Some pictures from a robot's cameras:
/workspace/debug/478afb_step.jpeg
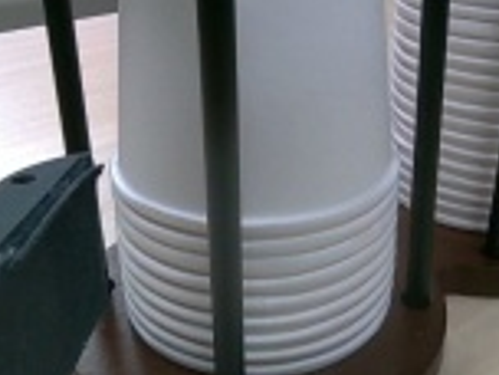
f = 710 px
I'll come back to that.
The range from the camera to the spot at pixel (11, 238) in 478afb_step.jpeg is 78 mm.
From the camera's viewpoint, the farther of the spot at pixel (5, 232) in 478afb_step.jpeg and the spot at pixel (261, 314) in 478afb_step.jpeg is the spot at pixel (261, 314) in 478afb_step.jpeg.
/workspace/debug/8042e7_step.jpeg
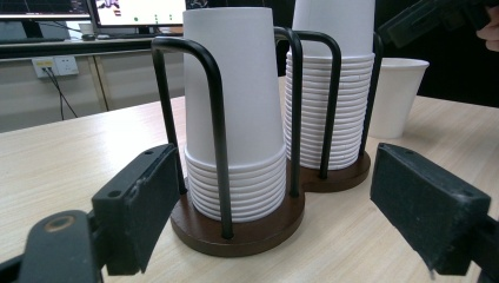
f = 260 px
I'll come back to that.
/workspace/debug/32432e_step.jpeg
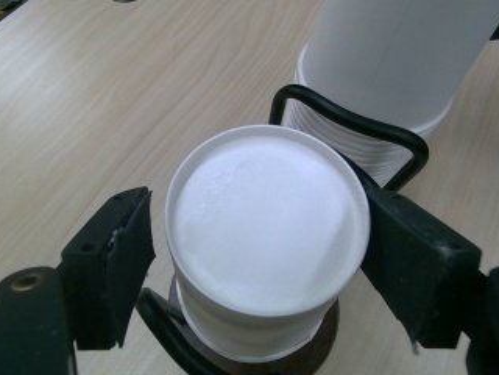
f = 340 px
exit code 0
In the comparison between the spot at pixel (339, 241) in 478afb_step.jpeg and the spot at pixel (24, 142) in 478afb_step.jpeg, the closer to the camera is the spot at pixel (339, 241) in 478afb_step.jpeg.
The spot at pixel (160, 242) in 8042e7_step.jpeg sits 176 mm from the camera.
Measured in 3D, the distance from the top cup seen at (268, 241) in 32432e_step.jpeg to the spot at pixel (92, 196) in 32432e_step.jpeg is 216 mm.
